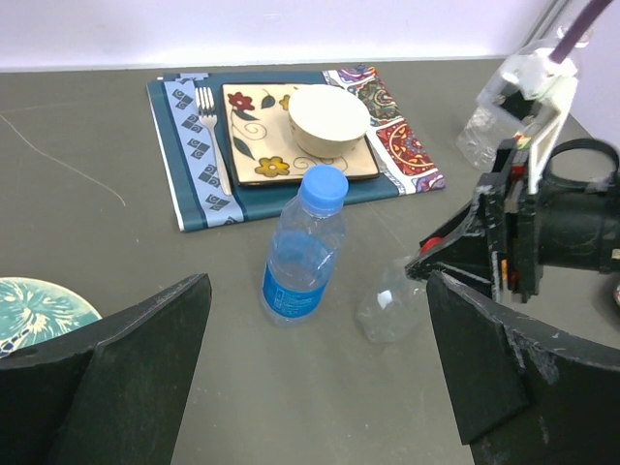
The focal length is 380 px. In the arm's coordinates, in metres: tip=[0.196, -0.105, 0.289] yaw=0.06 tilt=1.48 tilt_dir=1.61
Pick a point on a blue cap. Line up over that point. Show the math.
Blue cap: at (324, 189)
Going straight down, the gripper lands at: (265, 410)
Error right in the picture ≈ 0.015 m
Error up in the picture ≈ 0.099 m
Picture right, in the arm's axes = (cos(yaw), sin(yaw)) = (cos(0.06), sin(0.06)) = (0.998, 0.060)
Picture up, in the arm's axes = (-sin(yaw), cos(yaw)) = (-0.060, 0.998)
Move = error right × picture right + error up × picture up = 0.015 × (0.998, 0.060) + 0.099 × (-0.060, 0.998) = (0.009, 0.100) m
New position = tip + move = (0.196, -0.105) + (0.009, 0.100) = (0.205, -0.005) m
Distance to move = √(0.009² + 0.100²) = 0.100 m
Lined up before the move (within 0.02 m)? 0.100 ≥ 0.02, so no
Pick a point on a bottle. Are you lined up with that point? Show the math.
Bottle: at (308, 236)
Going straight down, the gripper lands at: (265, 410)
Error right in the picture ≈ 0.011 m
Error up in the picture ≈ 0.087 m
Picture right, in the arm's axes = (cos(yaw), sin(yaw)) = (cos(0.06), sin(0.06)) = (0.998, 0.060)
Picture up, in the arm's axes = (-sin(yaw), cos(yaw)) = (-0.060, 0.998)
Move = error right × picture right + error up × picture up = 0.011 × (0.998, 0.060) + 0.087 × (-0.060, 0.998) = (0.006, 0.087) m
New position = tip + move = (0.196, -0.105) + (0.006, 0.087) = (0.202, -0.018) m
Distance to move = √(0.006² + 0.087²) = 0.087 m
Lined up (within 0.02 m)? 0.087 ≥ 0.02, so no
